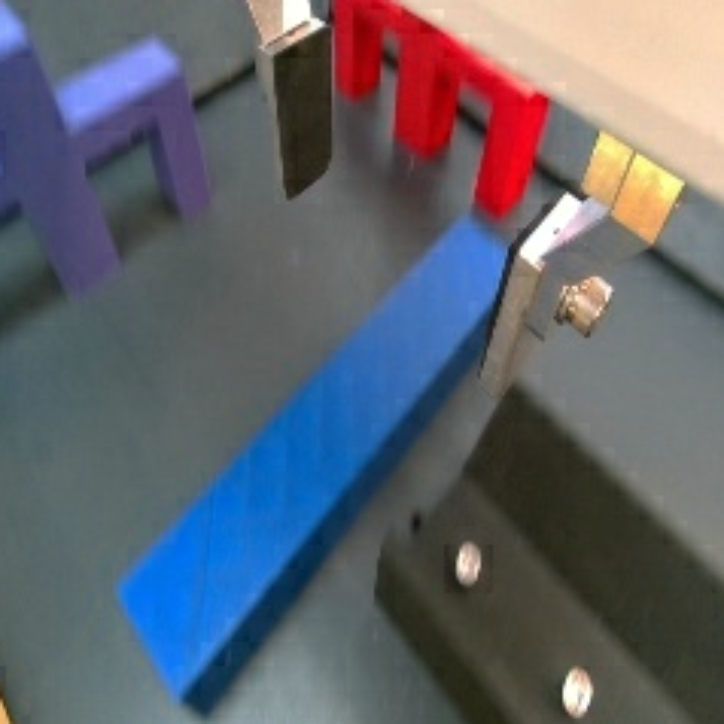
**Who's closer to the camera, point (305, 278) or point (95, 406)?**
point (95, 406)

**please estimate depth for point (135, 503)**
21.1 centimetres

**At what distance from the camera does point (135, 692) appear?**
17.8 centimetres

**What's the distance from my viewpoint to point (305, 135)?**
14.3 centimetres

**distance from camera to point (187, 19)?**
33.6 centimetres

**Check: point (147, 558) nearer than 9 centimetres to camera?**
no

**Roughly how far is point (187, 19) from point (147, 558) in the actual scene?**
29.5 centimetres

